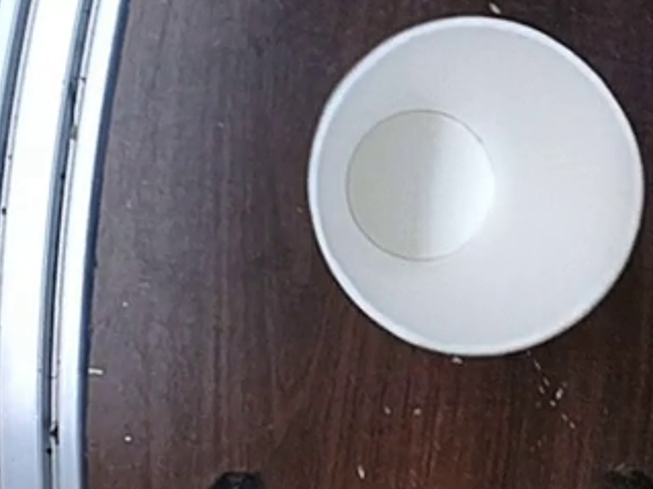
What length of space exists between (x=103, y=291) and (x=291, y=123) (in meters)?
0.105

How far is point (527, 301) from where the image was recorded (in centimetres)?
19.5

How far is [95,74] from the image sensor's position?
0.899 ft

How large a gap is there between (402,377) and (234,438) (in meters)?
0.076

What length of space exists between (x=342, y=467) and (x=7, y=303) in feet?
0.521

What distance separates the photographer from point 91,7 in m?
0.271

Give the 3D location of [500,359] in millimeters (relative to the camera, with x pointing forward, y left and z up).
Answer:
(289, -73, -50)

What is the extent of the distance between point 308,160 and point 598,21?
14.1 cm

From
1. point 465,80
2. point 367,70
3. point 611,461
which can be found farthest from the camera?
point 611,461

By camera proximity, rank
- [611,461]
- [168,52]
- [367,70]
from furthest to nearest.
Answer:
[611,461]
[168,52]
[367,70]

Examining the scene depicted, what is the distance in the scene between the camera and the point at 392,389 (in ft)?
0.946

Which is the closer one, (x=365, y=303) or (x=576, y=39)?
(x=365, y=303)

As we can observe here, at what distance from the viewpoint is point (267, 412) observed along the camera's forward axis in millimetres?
288

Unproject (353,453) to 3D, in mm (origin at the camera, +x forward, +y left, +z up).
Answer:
(290, -10, -90)

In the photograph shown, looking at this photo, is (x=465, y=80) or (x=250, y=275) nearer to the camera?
(x=465, y=80)

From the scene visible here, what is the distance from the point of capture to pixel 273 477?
0.953 ft

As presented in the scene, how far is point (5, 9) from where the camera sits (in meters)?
0.269

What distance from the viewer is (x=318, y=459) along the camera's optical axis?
0.952 ft

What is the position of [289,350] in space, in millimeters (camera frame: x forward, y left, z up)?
(286, 16, -44)

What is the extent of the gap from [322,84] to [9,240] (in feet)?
0.490

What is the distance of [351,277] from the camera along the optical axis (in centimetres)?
17.5

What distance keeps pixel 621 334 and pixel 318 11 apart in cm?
19.3

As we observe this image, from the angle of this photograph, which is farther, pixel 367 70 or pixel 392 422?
pixel 392 422
